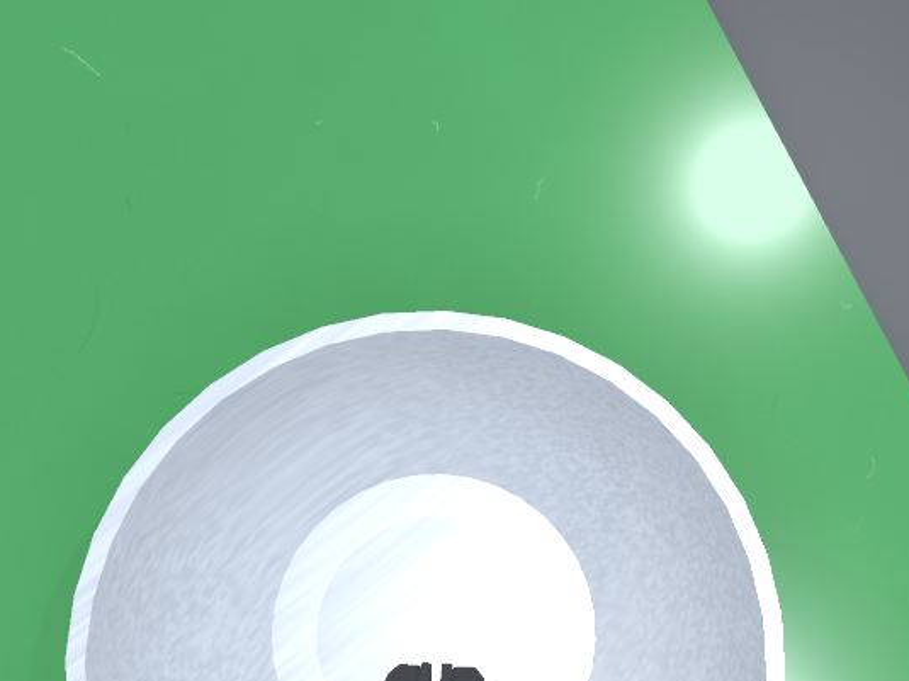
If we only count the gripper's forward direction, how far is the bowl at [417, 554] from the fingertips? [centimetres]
9.4 cm
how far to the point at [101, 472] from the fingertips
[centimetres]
12.7 cm
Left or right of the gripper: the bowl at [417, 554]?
Left
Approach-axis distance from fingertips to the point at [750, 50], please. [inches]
5.8 in
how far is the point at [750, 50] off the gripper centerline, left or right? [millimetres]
54 mm to the right
